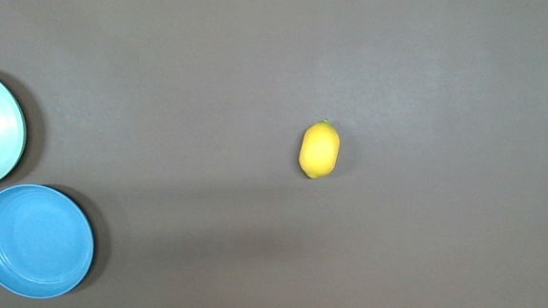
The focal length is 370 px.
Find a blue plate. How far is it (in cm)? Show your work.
Pixel: (45, 229)
Endpoints: (47, 186), (47, 298)
Span in pixels = 298 − 186 = 112 px
Real span ≈ 19.7 cm
Distance = focal length × real span ÷ span in pixels = 370 × 19.7 ÷ 112 = 65.1 cm
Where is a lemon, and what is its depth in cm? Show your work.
Pixel: (322, 141)
Endpoints: (313, 178), (325, 119)
Span in pixels = √((325 − 313)² + (178 − 119)²) = 60 px
Real span ≈ 9.3 cm
Distance = focal length × real span ÷ span in pixels = 370 × 9.3 ÷ 60 = 57.4 cm
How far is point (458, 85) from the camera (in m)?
0.588
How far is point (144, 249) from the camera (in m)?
0.642
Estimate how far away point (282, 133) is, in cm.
60.7
